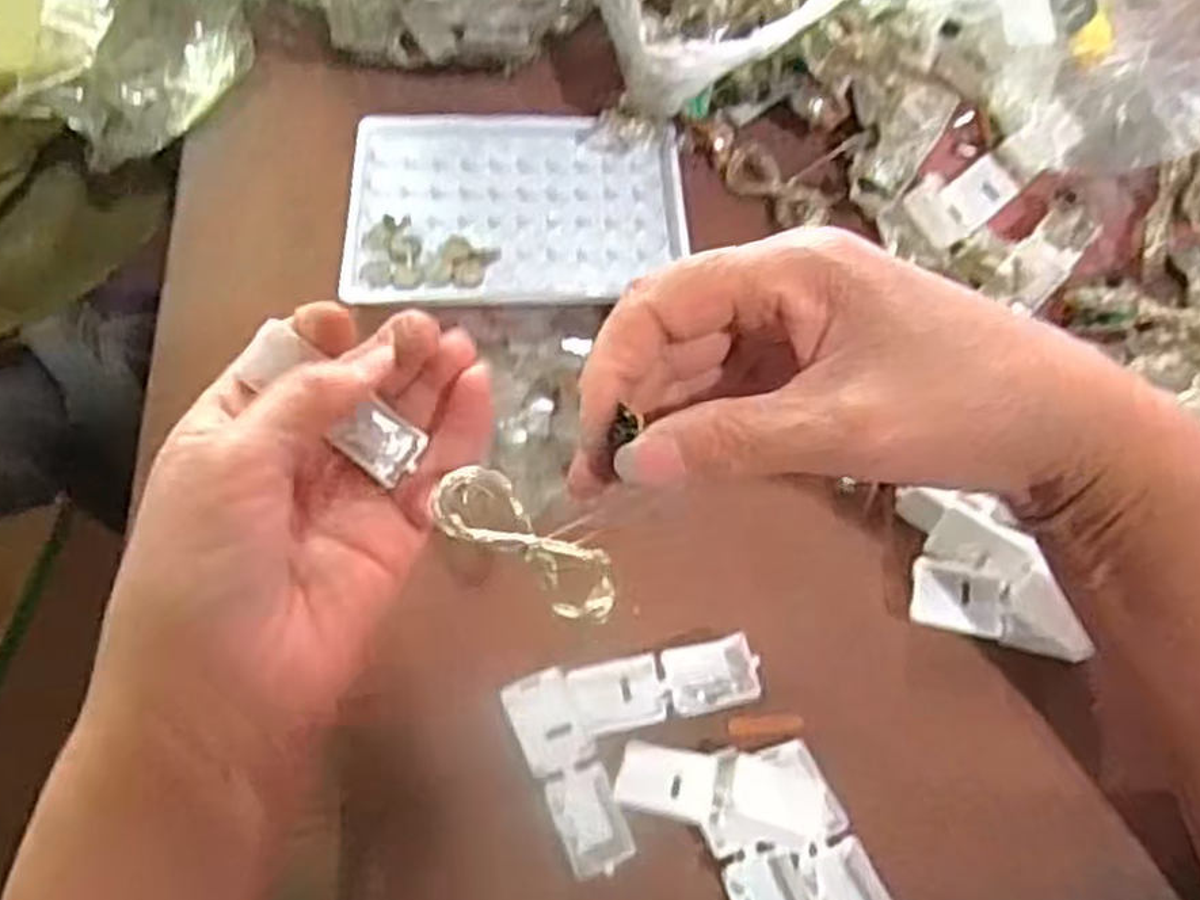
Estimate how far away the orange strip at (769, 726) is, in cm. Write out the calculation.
Opposite edges: (725, 728), (804, 724)
Real span ≈ 2.4 cm
Span in the image = √((804 - 725)² + (728 - 724)²) = 79 px
Focal length ≈ 1040 px
Depth = focal length · real span / span in the image = 1040 · 2.4 / 79 = 31.6 cm
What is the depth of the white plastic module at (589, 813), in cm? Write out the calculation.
Opposite edges: (565, 769), (609, 875)
Real span ≈ 3.2 cm
Span in the image = √((609 - 565)² + (875 - 769)²) = 115 px
Depth = focal length · real span / span in the image = 1040 · 3.2 / 115 = 28.9 cm
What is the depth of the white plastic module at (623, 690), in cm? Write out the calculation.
Opposite edges: (574, 706), (664, 685)
Real span ≈ 2.7 cm
Span in the image = √((664 - 574)² + (706 - 685)²) = 92 px
Depth = focal length · real span / span in the image = 1040 · 2.7 / 92 = 30.5 cm
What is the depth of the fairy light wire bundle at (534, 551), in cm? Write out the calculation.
Opposite edges: (438, 481), (615, 604)
Real span ≈ 5.4 cm
Span in the image = √((615 - 438)² + (604 - 481)²) = 216 px
Depth = focal length · real span / span in the image = 1040 · 5.4 / 216 = 26.0 cm
